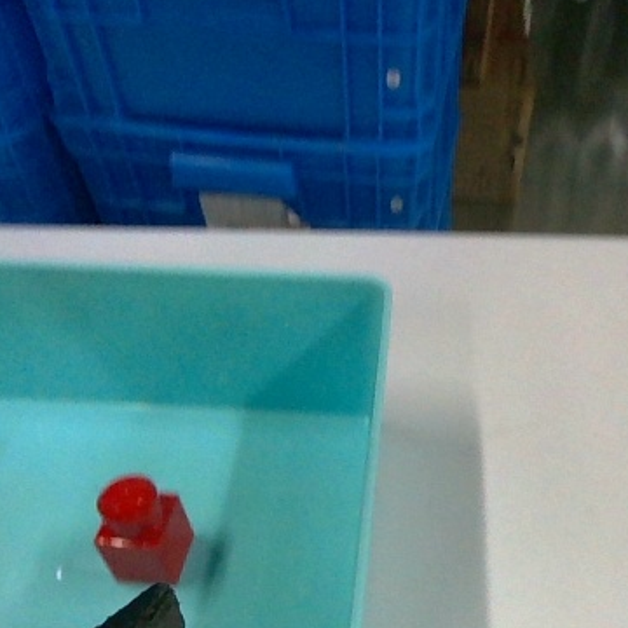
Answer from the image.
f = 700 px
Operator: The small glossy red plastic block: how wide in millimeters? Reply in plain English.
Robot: The breadth of the small glossy red plastic block is about 44 millimeters.
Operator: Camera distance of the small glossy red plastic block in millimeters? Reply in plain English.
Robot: From the viewpoint of this photo, the small glossy red plastic block is 315 millimeters away.
